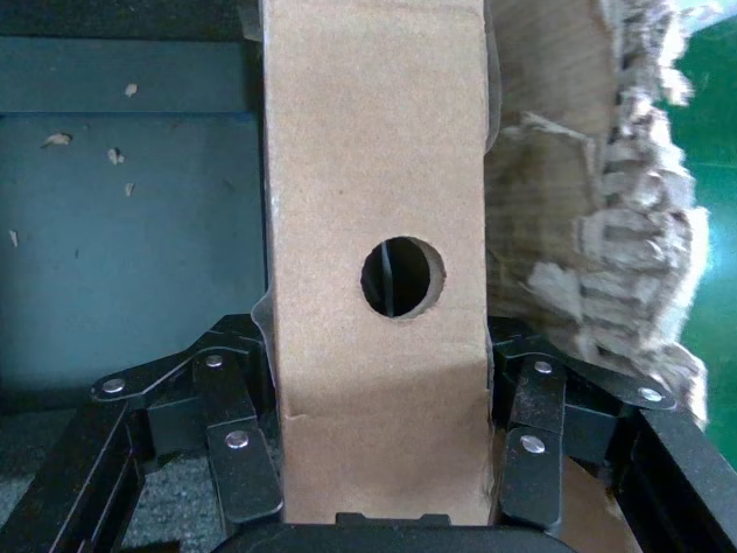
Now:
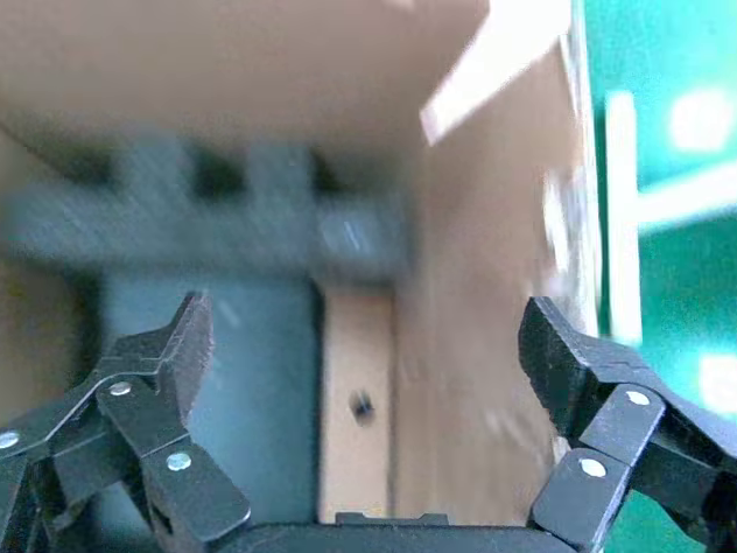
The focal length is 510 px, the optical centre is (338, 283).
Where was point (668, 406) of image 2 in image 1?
on the gripper
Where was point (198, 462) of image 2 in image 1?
on the gripper
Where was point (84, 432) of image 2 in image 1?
on the gripper
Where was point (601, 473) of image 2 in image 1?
on the gripper
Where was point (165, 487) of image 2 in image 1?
on the gripper
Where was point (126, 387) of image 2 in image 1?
on the gripper
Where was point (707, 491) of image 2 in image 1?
on the gripper
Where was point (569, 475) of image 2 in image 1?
on the gripper
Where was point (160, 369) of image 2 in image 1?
on the gripper
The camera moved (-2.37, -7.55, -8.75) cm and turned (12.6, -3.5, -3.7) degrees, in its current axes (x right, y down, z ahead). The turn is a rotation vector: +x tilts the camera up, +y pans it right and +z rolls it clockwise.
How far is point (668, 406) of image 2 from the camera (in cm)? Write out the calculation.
Same point in image 1: it moves with the camera, so can't triangulate
Depth by eye ≈ 10.1 cm
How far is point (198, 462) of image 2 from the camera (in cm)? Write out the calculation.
Same point in image 1: it moves with the camera, so can't triangulate
Depth by eye ≈ 8.2 cm
